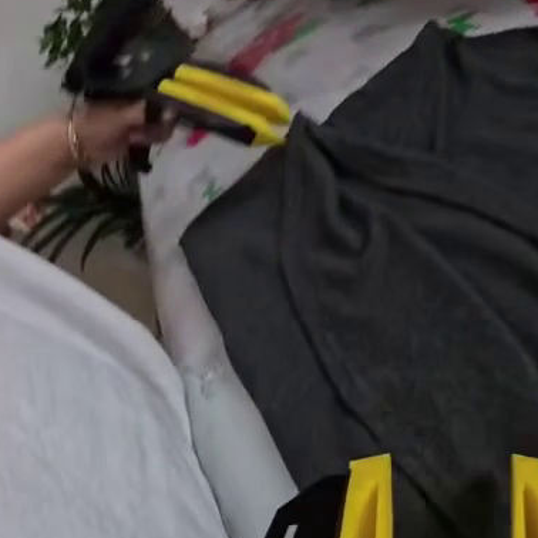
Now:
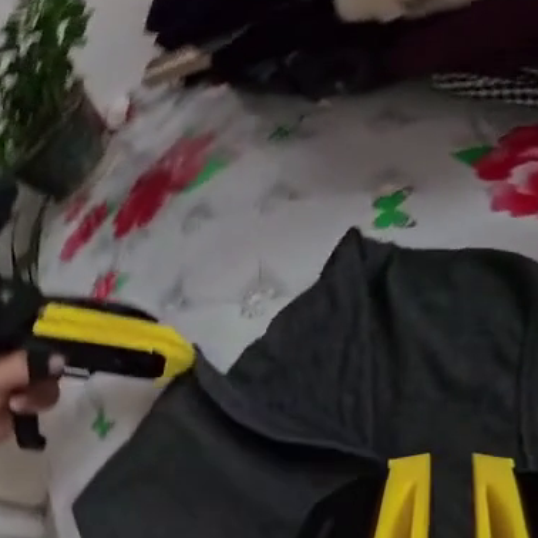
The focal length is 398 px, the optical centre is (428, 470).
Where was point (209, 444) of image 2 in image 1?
[313, 157]
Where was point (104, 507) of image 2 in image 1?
[209, 230]
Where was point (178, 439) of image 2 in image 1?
[285, 164]
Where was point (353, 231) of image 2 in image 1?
[431, 24]
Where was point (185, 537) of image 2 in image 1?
[283, 221]
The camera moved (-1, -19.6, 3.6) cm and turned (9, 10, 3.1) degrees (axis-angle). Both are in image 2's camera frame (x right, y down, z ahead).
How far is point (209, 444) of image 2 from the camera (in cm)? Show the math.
Same point in image 1: (313, 157)
Lens distortion: too large to triangulate
Estimated depth ≈ 24.8 cm
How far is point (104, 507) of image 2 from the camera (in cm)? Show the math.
Same point in image 1: (209, 230)
Lens distortion: too large to triangulate
Estimated depth ≈ 25.8 cm
